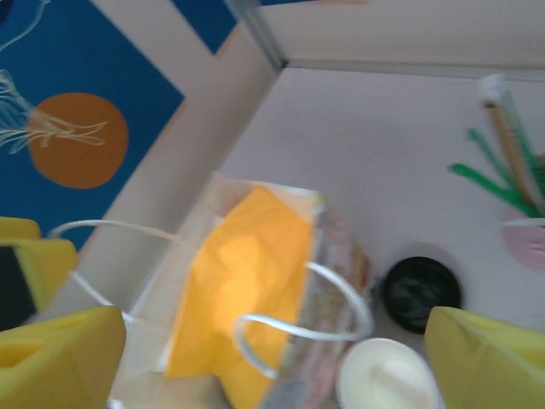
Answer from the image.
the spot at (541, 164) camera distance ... 33.1 cm
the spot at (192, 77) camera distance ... 66.9 cm
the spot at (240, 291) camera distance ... 33.4 cm
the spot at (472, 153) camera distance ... 47.7 cm
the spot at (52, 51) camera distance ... 48.7 cm
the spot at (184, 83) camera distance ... 66.1 cm
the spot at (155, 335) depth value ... 29.0 cm
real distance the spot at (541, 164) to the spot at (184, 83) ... 58.7 cm
